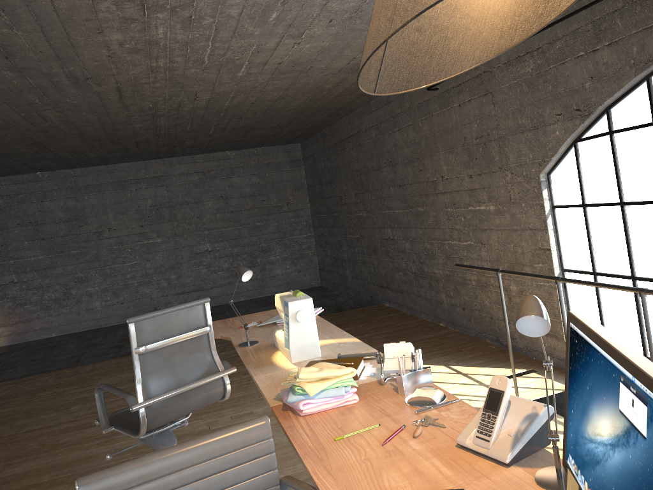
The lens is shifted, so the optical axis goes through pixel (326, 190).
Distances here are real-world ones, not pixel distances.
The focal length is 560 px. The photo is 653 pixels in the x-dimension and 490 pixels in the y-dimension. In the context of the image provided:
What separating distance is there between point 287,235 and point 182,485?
8618mm

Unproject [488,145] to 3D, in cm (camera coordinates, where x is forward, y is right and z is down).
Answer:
(448, 129, -36)

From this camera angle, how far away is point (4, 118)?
4.84m

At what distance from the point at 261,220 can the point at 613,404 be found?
917 cm

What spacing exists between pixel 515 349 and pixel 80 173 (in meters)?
7.34

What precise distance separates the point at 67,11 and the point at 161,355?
1.73 m

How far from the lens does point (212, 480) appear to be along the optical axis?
4.66 ft

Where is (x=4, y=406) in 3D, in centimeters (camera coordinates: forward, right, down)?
(506, -289, 194)

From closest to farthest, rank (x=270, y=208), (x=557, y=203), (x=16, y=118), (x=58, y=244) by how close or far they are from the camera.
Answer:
(x=16, y=118) → (x=58, y=244) → (x=270, y=208) → (x=557, y=203)

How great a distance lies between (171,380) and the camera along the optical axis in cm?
268

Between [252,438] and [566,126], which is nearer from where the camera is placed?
[252,438]

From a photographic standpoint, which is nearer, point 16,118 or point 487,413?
point 487,413

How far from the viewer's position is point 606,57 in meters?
3.23

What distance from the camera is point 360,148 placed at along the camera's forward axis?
725 cm

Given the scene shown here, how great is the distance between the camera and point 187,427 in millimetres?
3901

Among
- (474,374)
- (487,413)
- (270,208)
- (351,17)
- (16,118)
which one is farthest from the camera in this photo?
(270,208)

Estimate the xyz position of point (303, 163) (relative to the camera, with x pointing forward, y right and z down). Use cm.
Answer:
(1012, -41, -48)

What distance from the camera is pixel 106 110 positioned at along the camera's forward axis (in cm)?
513

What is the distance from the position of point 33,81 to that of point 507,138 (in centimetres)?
341

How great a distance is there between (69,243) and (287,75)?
5.95m

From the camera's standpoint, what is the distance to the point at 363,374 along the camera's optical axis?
214cm

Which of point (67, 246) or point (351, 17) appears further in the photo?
point (67, 246)

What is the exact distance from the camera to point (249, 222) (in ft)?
32.2
